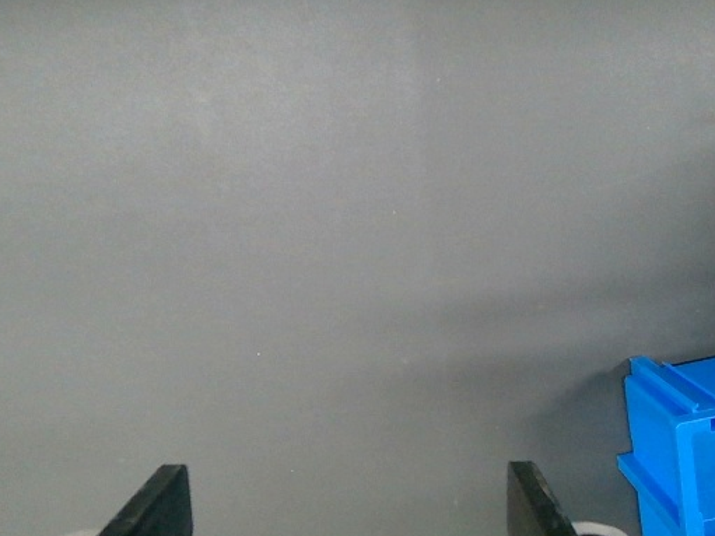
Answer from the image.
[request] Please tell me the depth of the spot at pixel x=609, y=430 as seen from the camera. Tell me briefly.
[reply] The distance between the lens and the spot at pixel x=609, y=430 is 59.3 cm.
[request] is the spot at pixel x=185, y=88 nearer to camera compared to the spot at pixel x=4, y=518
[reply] yep
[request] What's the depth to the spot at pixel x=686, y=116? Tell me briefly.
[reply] The camera is separated from the spot at pixel x=686, y=116 by 53.1 cm.
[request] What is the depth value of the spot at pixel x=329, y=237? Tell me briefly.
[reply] The spot at pixel x=329, y=237 appears at a camera distance of 56.8 cm.
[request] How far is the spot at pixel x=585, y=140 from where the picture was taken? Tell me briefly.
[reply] The spot at pixel x=585, y=140 has a depth from the camera of 54.0 cm.
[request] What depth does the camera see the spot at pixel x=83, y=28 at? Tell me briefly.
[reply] The spot at pixel x=83, y=28 appears at a camera distance of 54.3 cm.
